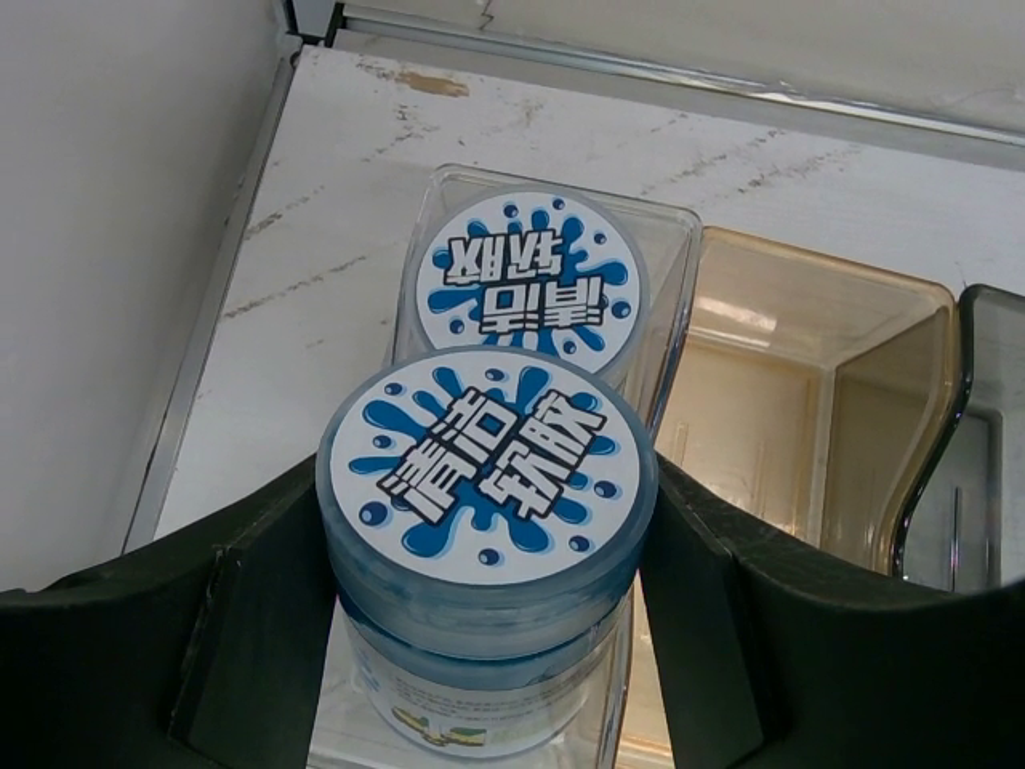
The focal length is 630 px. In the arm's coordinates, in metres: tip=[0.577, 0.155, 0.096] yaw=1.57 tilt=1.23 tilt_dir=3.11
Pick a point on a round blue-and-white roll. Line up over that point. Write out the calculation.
Round blue-and-white roll: pixel (484, 483)
Going straight down, the gripper lands at: (492, 462)
Offset right in the image ≈ -0.003 m
Offset up in the image ≈ -0.014 m
Image right, in the arm's axes = (cos(yaw), sin(yaw)) = (cos(1.57), sin(1.57)) = (0.001, 1.000)
Image up, in the arm's axes = (-sin(yaw), cos(yaw)) = (-1.000, 0.001)
Move = offset right · image right + offset up · image up = -0.003 · (0.001, 1.000) + (-0.014) · (-1.000, 0.001) = (0.014, -0.003) m
Target = tip + move = (0.577, 0.155) + (0.014, -0.003) = (0.591, 0.152) m
Distance to move = √(0.014² + (-0.003)²) = 0.014 m
Lined up already (within 0.02 m)? 0.014 < 0.02, so yes
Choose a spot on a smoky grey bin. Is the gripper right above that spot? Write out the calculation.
Smoky grey bin: pixel (980, 463)
Going straight down, the gripper lands at: (492, 462)
Offset right in the image ≈ 0.187 m
Offset up in the image ≈ 0.017 m
Image right, in the arm's axes = (cos(yaw), sin(yaw)) = (cos(1.57), sin(1.57)) = (0.001, 1.000)
Image up, in the arm's axes = (-sin(yaw), cos(yaw)) = (-1.000, 0.001)
Move = offset right · image right + offset up · image up = 0.187 · (0.001, 1.000) + 0.017 · (-1.000, 0.001) = (-0.017, 0.187) m
Target = tip + move = (0.577, 0.155) + (-0.017, 0.187) = (0.560, 0.342) m
Distance to move = √((-0.017)² + 0.187²) = 0.188 m
Lined up (within 0.02 m)? 0.188 ≥ 0.02, so no
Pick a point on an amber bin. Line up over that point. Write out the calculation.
Amber bin: pixel (799, 418)
Going straight down, the gripper lands at: (492, 462)
Offset right in the image ≈ 0.118 m
Offset up in the image ≈ 0.033 m
Image right, in the arm's axes = (cos(yaw), sin(yaw)) = (cos(1.57), sin(1.57)) = (0.001, 1.000)
Image up, in the arm's axes = (-sin(yaw), cos(yaw)) = (-1.000, 0.001)
Move = offset right · image right + offset up · image up = 0.118 · (0.001, 1.000) + 0.033 · (-1.000, 0.001) = (-0.033, 0.118) m
Target = tip + move = (0.577, 0.155) + (-0.033, 0.118) = (0.544, 0.273) m
Distance to move = √((-0.033)² + 0.118²) = 0.123 m
Lined up already (within 0.02 m)? 0.123 ≥ 0.02, so no
